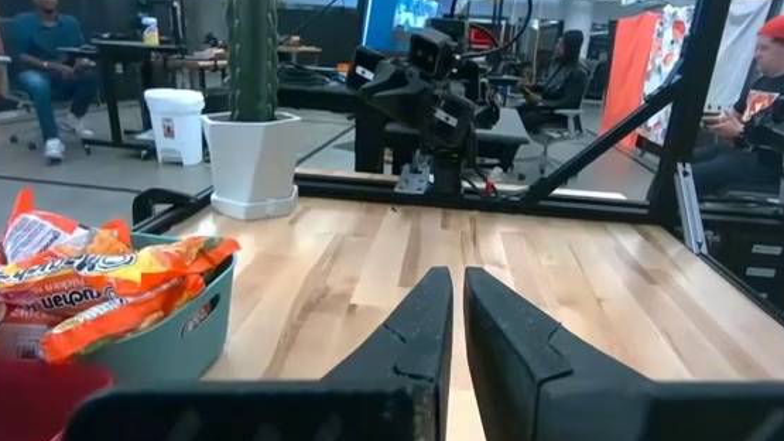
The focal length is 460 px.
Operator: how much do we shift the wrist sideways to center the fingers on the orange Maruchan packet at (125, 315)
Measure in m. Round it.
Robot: 0.18 to the left
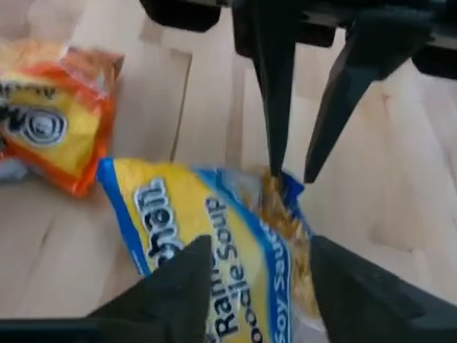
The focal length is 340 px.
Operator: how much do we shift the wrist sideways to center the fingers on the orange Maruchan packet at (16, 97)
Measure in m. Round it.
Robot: 0.11 to the left
